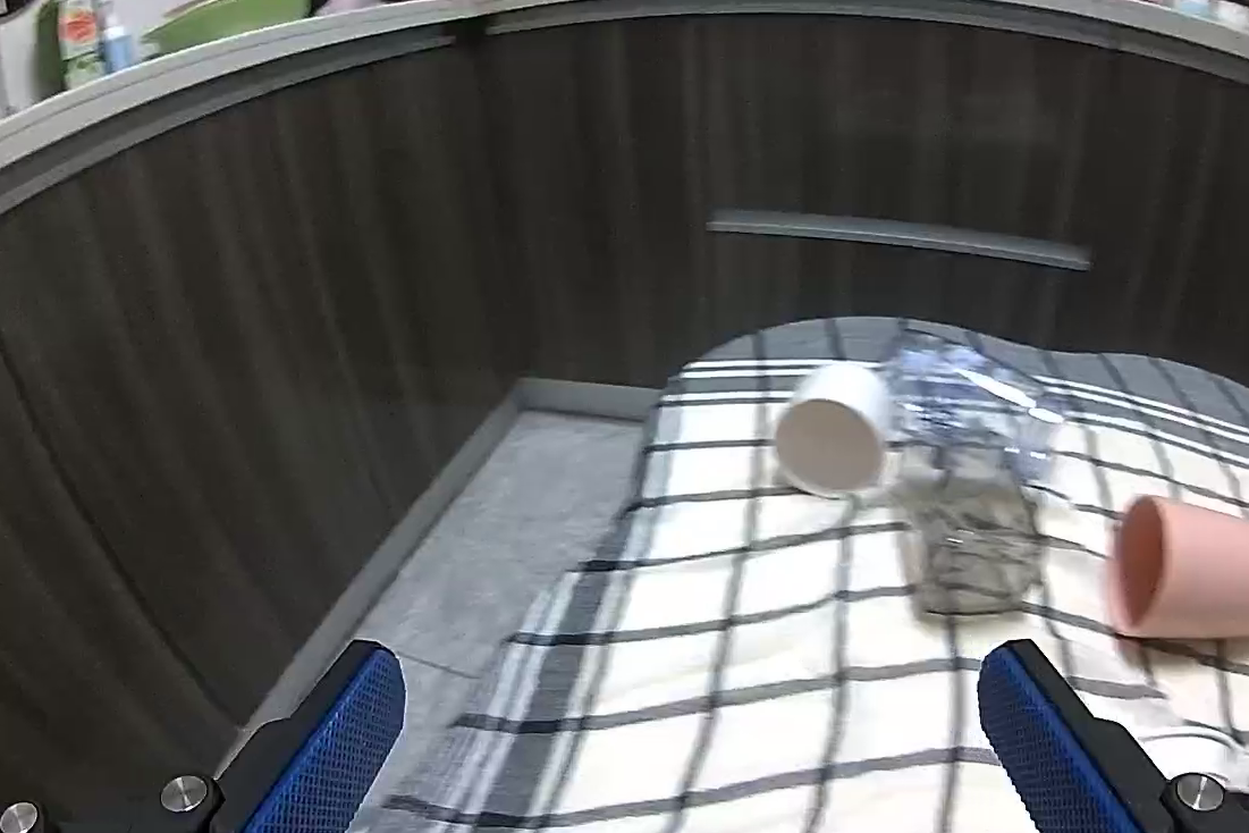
- Can I get the width of the white cup @ (830, 445)?
(A) 6.8 cm (B) 17.5 cm (C) 28.1 cm (D) 11.0 cm
- (A)
- I need to know which is nearer the camera, the white cup @ (830, 445) or the pink cup @ (1205, 570).
(A) the white cup (B) the pink cup
- (B)
- Looking at this photo, what's the depth of the cloth?
(A) 14.5 cm (B) 25.8 cm
- (B)
